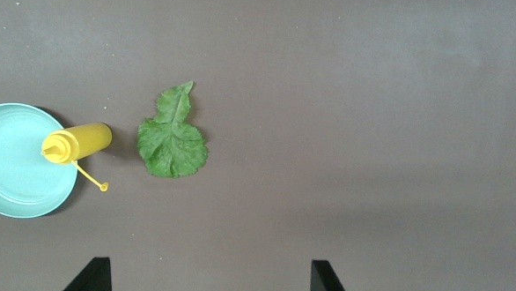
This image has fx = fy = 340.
the green lettuce leaf at pixel (173, 138) separation from fingertips = 43.9 cm
fingertips → the yellow squeeze bottle at pixel (77, 142) = 36.5 cm
